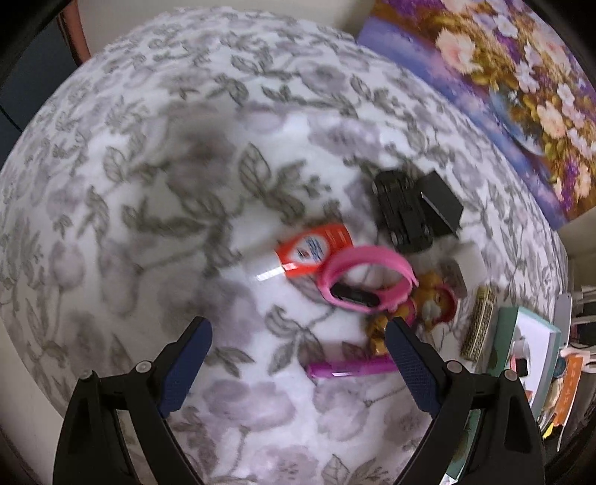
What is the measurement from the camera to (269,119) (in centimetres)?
17.4

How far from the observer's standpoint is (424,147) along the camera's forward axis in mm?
203

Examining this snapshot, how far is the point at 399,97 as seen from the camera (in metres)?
0.228

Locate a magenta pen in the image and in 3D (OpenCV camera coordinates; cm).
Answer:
[348,368], at (3.6, 7.7, 14.2)

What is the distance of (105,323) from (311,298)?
17.0 cm

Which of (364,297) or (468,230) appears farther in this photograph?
(468,230)

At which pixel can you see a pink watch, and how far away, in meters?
[367,278], 0.172 meters

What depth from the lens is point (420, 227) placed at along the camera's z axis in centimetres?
16.0

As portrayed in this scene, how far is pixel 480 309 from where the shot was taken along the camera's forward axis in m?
0.177

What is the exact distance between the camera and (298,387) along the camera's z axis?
0.148 m

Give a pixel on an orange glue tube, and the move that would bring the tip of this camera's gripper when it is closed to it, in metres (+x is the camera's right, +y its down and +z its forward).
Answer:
(315, 250), offset (0.012, -0.038, 0.019)

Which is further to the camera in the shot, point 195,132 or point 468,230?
point 468,230

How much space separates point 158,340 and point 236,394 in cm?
7.0

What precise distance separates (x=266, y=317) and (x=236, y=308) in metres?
0.022

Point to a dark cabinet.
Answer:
(22,71)

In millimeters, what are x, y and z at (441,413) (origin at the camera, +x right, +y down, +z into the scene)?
(42, 46, 45)

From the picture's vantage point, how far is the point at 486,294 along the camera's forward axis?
0.178 meters

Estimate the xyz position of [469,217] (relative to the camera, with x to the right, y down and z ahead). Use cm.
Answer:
(19.9, -4.5, 20.5)

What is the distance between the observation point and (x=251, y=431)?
0.135 meters

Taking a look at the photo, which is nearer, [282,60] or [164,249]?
[164,249]

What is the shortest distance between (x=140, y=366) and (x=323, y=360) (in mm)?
125
